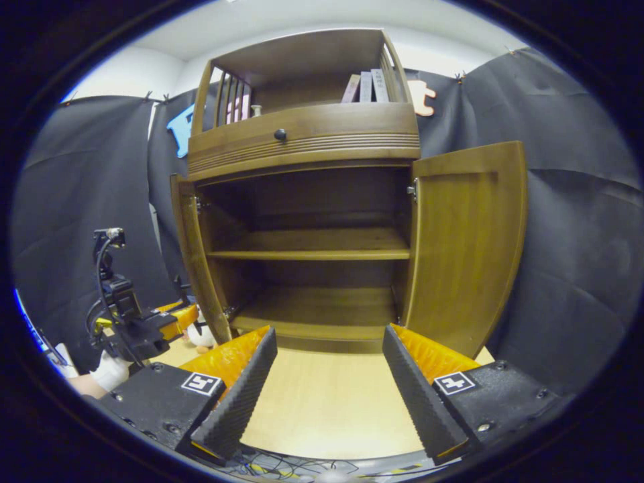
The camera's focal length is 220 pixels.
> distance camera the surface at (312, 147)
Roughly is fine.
around 13 cm
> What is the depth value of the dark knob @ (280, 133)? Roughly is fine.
around 13 cm
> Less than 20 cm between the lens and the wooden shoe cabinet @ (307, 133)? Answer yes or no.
yes
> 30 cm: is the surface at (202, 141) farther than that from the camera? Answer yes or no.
no
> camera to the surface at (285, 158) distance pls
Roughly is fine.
around 13 cm
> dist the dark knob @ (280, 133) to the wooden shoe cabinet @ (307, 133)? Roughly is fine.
around 2 cm
